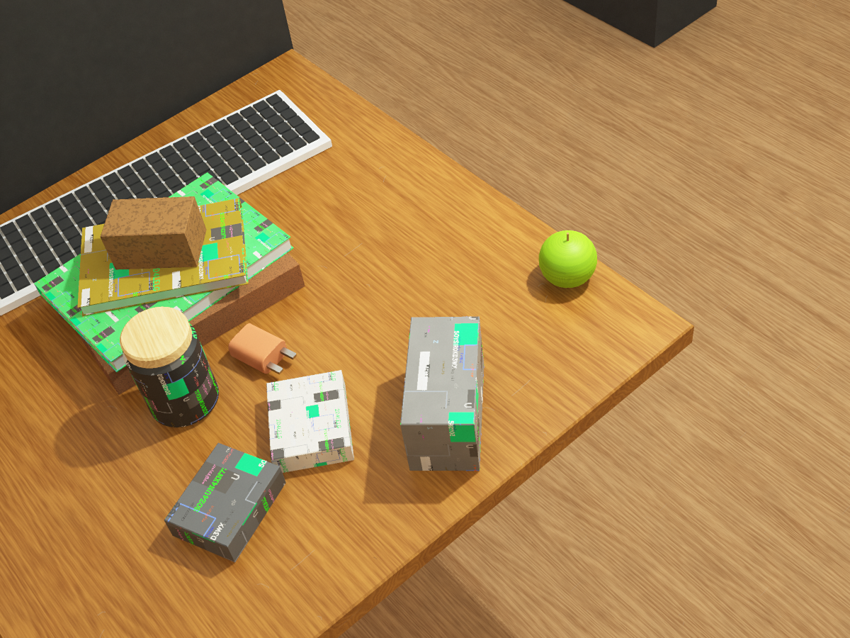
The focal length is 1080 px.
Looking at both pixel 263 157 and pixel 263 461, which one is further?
pixel 263 157

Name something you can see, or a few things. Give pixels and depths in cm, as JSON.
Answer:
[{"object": "box", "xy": [443, 394], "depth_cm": 97.4}]

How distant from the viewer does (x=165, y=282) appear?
1113 mm

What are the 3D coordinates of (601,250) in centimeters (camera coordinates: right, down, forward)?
(32.8, -12.7, 200.0)

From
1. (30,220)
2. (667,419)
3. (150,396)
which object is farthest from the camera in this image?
(667,419)

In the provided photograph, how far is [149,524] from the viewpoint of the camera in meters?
1.007

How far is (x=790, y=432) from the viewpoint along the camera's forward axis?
1.706 meters

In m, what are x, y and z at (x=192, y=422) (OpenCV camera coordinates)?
(-0.230, 0.102, 1.067)

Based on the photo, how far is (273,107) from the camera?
137.1cm

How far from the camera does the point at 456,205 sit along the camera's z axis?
1.242 m

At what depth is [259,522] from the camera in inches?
39.10

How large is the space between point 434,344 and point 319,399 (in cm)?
12.9

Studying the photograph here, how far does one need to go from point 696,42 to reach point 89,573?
1860mm

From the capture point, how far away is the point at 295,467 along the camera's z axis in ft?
3.362

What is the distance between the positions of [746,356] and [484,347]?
2.802 ft

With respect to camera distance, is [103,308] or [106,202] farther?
[106,202]

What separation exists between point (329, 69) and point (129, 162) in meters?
1.186

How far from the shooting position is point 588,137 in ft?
7.239
